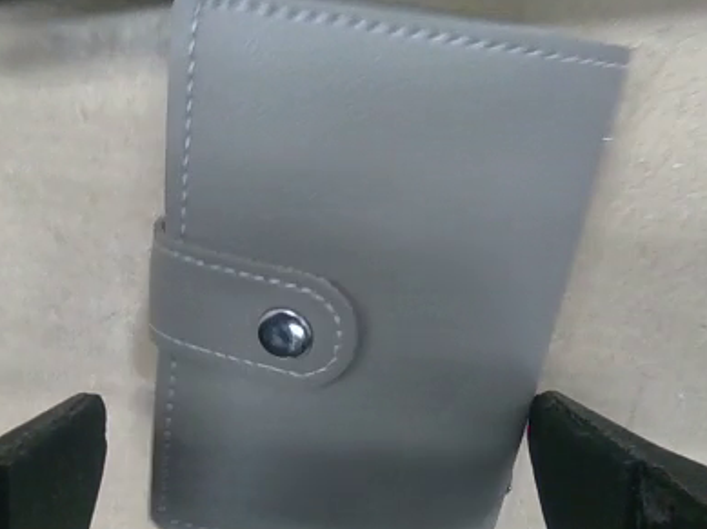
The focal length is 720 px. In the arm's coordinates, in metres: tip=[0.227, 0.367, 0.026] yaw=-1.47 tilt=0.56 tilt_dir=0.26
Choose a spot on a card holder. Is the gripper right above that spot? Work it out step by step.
Card holder: pixel (384, 168)
Going straight down, the gripper lands at: (315, 408)
Gap right in the image ≈ 0.013 m
Gap up in the image ≈ 0.051 m
Image right, in the arm's axes = (cos(yaw), sin(yaw)) = (cos(-1.47), sin(-1.47)) = (0.101, -0.995)
Image up, in the arm's axes = (-sin(yaw), cos(yaw)) = (0.995, 0.101)
Move = gap right · image right + gap up · image up = 0.013 · (0.101, -0.995) + 0.051 · (0.995, 0.101) = (0.052, -0.008) m
Goal = tip + move = (0.227, 0.367) + (0.052, -0.008) = (0.279, 0.359) m
Distance to move = √(0.052² + (-0.008)²) = 0.053 m
Lined up (within 0.02 m)? 0.053 ≥ 0.02, so no
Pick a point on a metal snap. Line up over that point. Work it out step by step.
Metal snap: pixel (286, 333)
Going straight down, the gripper lands at: (315, 408)
Gap right in the image ≈ -0.004 m
Gap up in the image ≈ 0.021 m
Image right, in the arm's axes = (cos(yaw), sin(yaw)) = (cos(-1.47), sin(-1.47)) = (0.101, -0.995)
Image up, in the arm's axes = (-sin(yaw), cos(yaw)) = (0.995, 0.101)
Move = gap right · image right + gap up · image up = -0.004 · (0.101, -0.995) + 0.021 · (0.995, 0.101) = (0.020, 0.006) m
Goal = tip + move = (0.227, 0.367) + (0.020, 0.006) = (0.247, 0.373) m
Distance to move = √(0.020² + 0.006²) = 0.021 m
Lined up already (within 0.02 m)? 0.021 ≥ 0.02, so no
